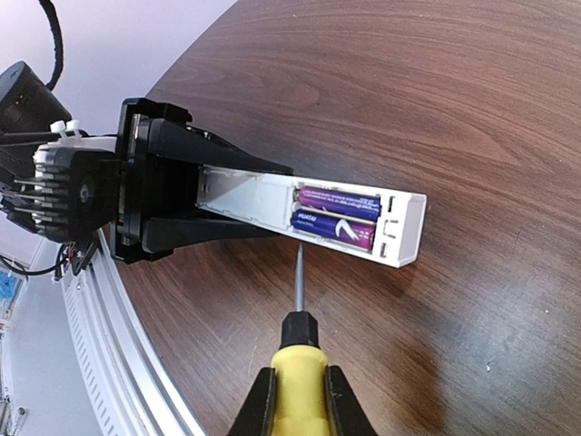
* **the surface at (544, 198) depth (from camera):** 14.0 centimeters
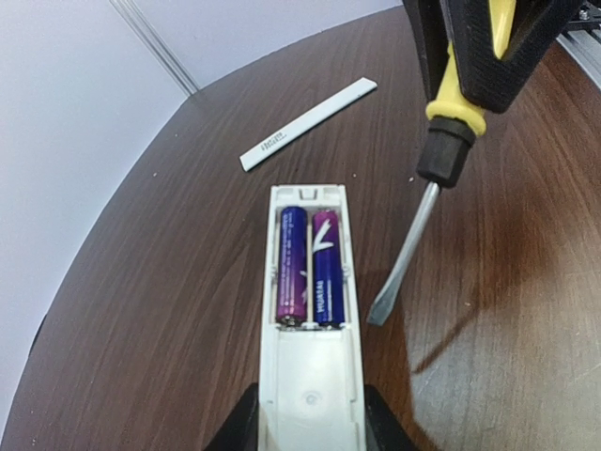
* **the surface at (500, 241) depth (from camera):** 13.5 centimeters
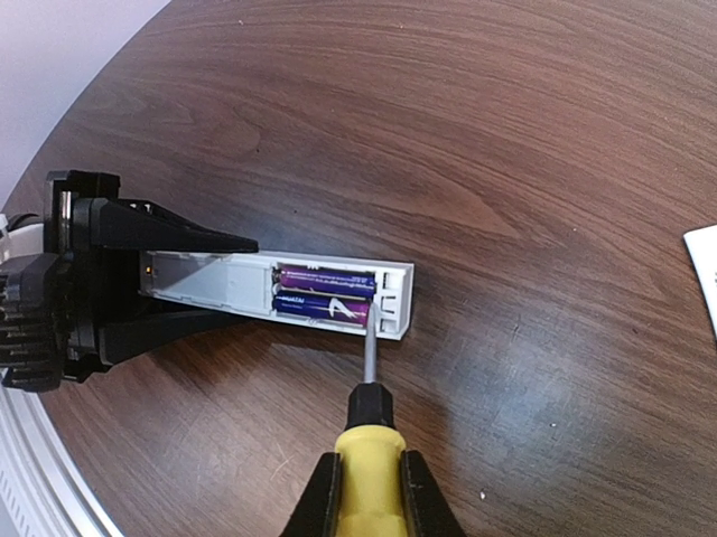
* **the surface at (233, 448) depth (from camera):** 17.1 centimeters
